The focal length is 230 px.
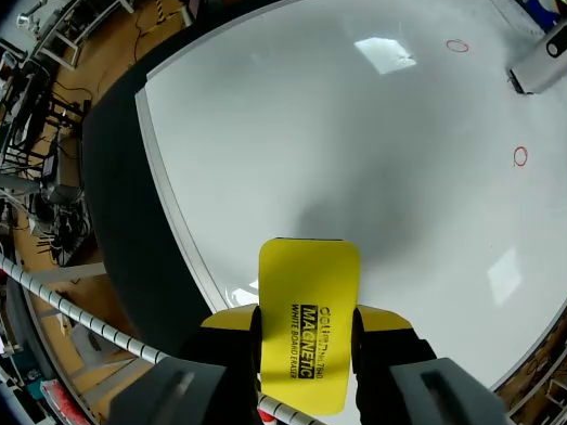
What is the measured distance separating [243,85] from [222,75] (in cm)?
3.1

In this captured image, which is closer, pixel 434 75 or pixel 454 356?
pixel 454 356

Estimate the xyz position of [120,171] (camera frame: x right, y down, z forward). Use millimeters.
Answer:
(-192, -46, 215)

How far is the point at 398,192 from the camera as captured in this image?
0.555ft

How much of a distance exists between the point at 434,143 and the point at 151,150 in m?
0.28

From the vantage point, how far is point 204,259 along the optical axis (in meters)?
0.19

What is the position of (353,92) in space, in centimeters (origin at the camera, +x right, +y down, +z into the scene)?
(6.2, -10.9, 17.9)

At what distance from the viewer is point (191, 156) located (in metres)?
0.20

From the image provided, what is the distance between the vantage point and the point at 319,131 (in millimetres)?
182

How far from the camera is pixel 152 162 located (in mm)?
206

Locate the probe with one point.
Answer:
(559, 47)

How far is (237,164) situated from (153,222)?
105 mm

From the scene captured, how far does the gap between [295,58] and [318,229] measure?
168 mm

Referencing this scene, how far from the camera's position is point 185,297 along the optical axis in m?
0.19

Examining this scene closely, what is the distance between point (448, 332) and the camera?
0.15m

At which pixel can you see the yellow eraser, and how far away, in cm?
(308, 322), 9.5 cm

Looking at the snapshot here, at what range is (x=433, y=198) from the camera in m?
0.16

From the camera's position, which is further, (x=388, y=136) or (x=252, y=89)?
(x=252, y=89)
